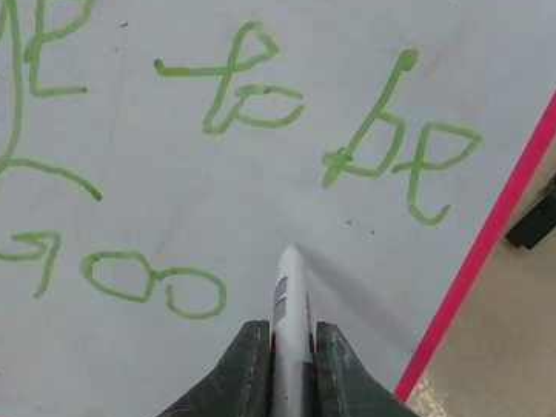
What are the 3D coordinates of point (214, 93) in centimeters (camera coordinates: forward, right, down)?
(20.1, -2.0, -3.7)

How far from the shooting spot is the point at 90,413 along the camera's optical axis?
0.257 metres

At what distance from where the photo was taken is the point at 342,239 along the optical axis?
0.213m

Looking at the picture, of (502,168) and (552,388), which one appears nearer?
(502,168)

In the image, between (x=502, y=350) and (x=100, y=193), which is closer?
(x=100, y=193)

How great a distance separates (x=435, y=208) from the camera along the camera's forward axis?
0.673 feet

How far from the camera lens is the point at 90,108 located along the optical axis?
0.682 ft

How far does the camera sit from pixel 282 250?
21.7 centimetres

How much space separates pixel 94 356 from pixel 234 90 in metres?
0.125

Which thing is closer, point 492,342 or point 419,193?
point 419,193

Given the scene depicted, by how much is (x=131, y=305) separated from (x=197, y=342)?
0.029 meters

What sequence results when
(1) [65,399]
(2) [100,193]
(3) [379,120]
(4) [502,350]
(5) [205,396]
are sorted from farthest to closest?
(4) [502,350]
(1) [65,399]
(2) [100,193]
(3) [379,120]
(5) [205,396]

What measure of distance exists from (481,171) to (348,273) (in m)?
0.058

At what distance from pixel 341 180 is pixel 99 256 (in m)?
0.095

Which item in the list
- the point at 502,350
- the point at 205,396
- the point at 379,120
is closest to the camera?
the point at 205,396

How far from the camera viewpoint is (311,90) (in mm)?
196

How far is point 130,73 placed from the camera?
202 mm

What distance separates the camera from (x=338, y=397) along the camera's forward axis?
0.314 ft

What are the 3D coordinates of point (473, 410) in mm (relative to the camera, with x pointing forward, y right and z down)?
(273, 91, 94)

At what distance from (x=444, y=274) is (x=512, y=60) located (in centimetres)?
7.5

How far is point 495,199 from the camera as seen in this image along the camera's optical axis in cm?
20.1

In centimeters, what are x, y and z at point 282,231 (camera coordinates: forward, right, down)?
(21.5, 0.2, 0.8)
